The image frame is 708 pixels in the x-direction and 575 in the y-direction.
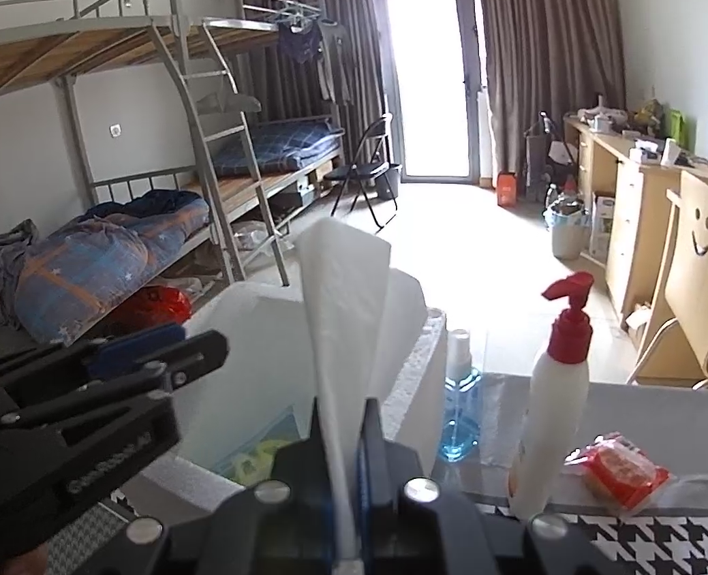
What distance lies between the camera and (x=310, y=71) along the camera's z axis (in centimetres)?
344.2

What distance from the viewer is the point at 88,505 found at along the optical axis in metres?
0.084

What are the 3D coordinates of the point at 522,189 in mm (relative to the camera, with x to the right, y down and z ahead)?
(1381, -811, 3161)

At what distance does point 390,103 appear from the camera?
11.468ft

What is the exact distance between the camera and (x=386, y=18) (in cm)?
317.0

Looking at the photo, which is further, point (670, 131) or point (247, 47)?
point (247, 47)

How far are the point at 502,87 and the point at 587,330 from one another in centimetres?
346.6

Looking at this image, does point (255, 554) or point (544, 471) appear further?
point (544, 471)

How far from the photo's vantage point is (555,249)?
7.540ft

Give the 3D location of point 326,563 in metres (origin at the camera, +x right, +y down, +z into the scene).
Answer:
(-0.005, 0.050, 0.064)

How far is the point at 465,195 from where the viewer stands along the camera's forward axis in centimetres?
343.6

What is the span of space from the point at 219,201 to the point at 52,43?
1038 mm

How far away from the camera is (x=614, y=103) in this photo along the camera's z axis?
2732 millimetres

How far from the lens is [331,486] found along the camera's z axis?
82mm

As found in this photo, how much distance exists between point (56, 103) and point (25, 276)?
5.002 ft

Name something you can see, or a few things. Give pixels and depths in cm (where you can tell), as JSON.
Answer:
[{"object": "folded white sheet", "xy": [343, 289], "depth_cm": 12.9}, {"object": "blue glass bottle", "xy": [458, 403]}, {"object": "red packet", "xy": [621, 468], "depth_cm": 27.4}]

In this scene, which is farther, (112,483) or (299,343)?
(299,343)

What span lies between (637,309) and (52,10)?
352.5cm
